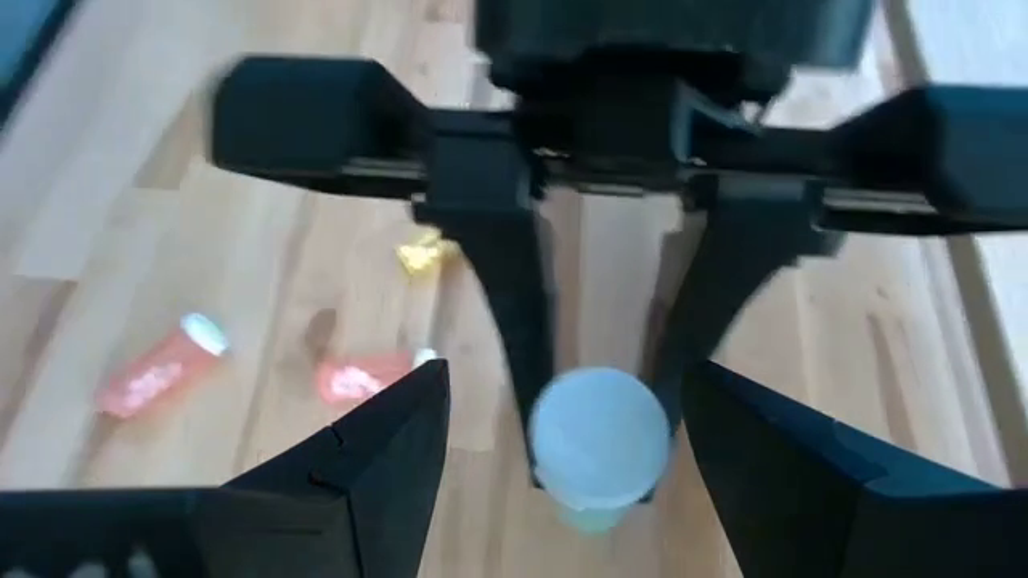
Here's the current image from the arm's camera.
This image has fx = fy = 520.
The white cap at (598, 424) is approximately 28 mm in width.
The distance from the camera to the white cap at (598, 424) is 107 mm.
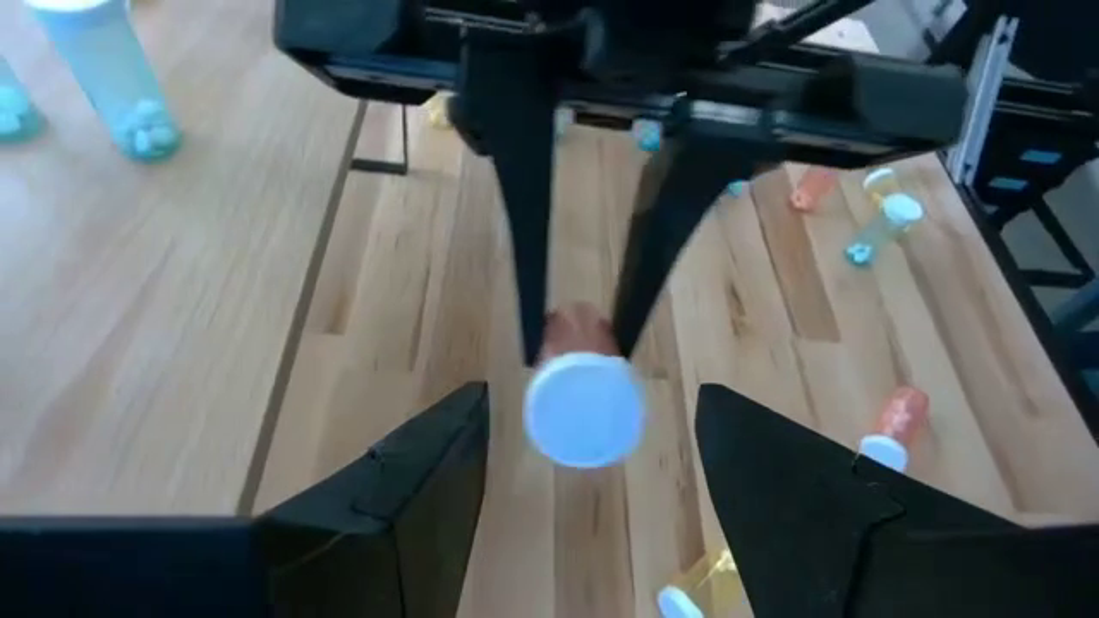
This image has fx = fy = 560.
The distance from the camera to the white cap at (586, 393) is 123 mm.
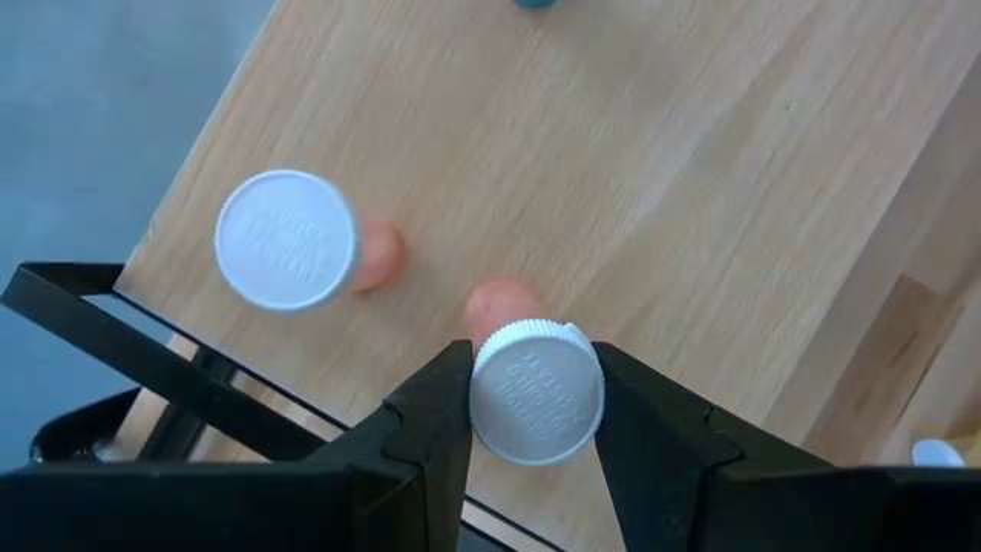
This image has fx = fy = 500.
The distance from the camera to the white cap at (287, 223) is 91 mm.
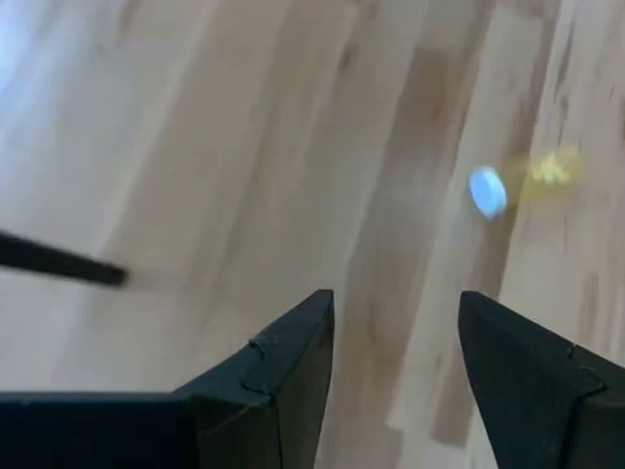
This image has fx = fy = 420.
The distance from the camera to the cap at (488, 193) is 237 mm.
